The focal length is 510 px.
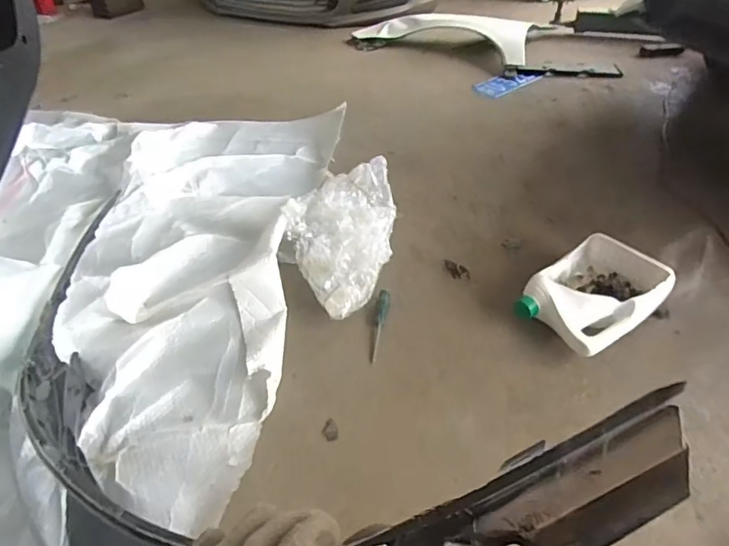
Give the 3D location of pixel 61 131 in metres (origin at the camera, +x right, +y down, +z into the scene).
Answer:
(-1.102, -0.516, 1.817)

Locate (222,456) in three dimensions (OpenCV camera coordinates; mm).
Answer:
(-241, 312, 855)

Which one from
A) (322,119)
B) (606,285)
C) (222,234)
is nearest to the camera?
(606,285)

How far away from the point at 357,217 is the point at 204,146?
0.74m

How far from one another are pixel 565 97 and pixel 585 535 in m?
2.15

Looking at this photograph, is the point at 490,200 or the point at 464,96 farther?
the point at 464,96

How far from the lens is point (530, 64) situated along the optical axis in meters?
2.27

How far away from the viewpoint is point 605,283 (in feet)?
3.88

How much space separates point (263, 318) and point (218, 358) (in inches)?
5.43

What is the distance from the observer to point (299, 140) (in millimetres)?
1779

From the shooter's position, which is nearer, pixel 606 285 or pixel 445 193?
pixel 606 285

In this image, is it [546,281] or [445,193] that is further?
[445,193]

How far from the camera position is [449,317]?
1114mm

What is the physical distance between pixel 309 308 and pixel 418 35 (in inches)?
73.69

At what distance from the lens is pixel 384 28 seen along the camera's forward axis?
2589 millimetres

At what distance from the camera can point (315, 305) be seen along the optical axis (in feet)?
3.74

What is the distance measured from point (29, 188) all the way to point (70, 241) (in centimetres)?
33.4

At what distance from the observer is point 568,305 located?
1036 millimetres

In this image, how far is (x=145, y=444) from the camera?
0.88 meters

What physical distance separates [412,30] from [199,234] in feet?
5.96

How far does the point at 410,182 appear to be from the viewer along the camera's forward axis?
155.9cm

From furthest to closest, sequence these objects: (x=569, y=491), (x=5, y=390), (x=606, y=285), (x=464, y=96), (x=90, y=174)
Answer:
1. (x=464, y=96)
2. (x=90, y=174)
3. (x=606, y=285)
4. (x=5, y=390)
5. (x=569, y=491)

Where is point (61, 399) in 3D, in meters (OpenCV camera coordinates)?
(-0.516, 0.216, 0.850)
